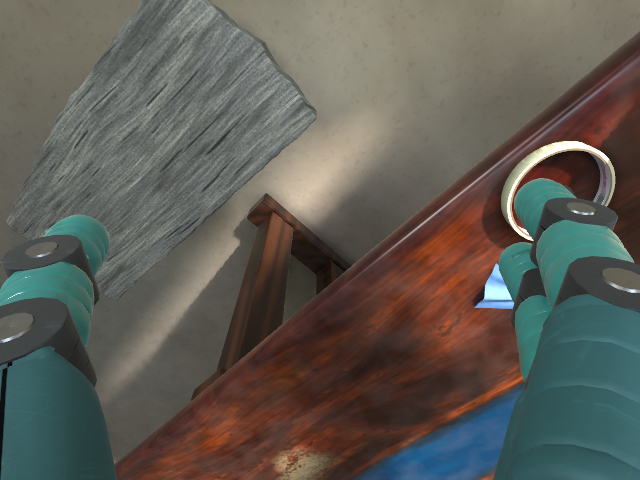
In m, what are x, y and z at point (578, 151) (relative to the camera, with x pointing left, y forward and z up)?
(-0.204, 0.304, 0.070)

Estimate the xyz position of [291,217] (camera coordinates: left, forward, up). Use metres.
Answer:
(0.084, 1.128, 0.066)

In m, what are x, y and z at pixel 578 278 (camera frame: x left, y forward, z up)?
(-0.047, 0.071, -0.007)

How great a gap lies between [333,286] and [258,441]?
0.788ft

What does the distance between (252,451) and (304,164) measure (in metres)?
0.764

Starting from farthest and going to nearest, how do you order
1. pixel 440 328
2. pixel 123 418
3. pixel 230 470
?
pixel 123 418 > pixel 230 470 > pixel 440 328

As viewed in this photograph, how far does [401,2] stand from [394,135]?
307mm

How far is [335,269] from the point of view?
44.73 inches

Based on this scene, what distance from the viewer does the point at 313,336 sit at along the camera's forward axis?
1.293ft

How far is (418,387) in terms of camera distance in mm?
432

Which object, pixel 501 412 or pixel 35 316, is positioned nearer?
pixel 35 316

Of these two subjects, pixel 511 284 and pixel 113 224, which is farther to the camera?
pixel 113 224

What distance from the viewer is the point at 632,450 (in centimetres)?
4.2

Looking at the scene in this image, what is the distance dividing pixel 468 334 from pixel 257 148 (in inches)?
15.63

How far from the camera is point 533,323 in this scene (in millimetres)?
98

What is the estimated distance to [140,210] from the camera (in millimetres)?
641

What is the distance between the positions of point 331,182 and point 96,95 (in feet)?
2.157

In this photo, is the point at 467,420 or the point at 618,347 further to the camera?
the point at 467,420

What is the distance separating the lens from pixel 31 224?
2.137 ft

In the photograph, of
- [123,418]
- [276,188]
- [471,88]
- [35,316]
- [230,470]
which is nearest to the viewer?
[35,316]

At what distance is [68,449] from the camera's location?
0.181 feet

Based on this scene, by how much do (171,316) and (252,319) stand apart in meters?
0.770

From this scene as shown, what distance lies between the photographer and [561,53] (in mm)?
949
